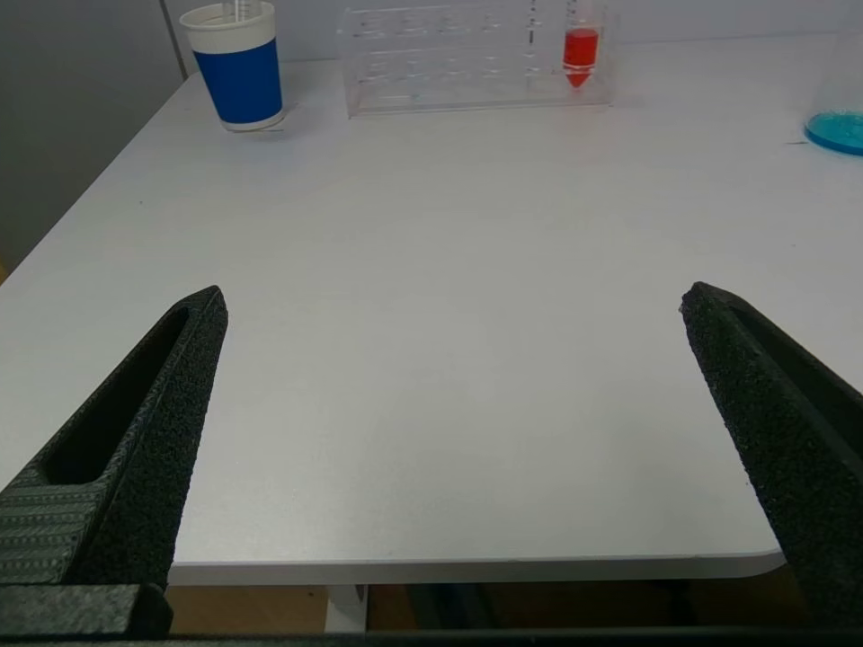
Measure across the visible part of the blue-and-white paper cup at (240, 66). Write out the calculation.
True size ≈ 6.6 cm
Endpoints: (200, 70), (277, 63)
Size in pixels = √((277 − 200)² + (70 − 63)²) = 77 px
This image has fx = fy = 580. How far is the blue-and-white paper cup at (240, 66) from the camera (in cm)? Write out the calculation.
Depth = focal length × true size / size in pixels = 580 × 6.6 / 77 = 49.7 cm
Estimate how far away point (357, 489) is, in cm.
25.1
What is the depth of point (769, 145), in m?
0.46
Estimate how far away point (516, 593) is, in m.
0.25
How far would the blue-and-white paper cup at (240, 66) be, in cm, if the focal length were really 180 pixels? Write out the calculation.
Depth = focal length × true size / size in pixels = 180 × 6.6 / 77 = 15.4 cm
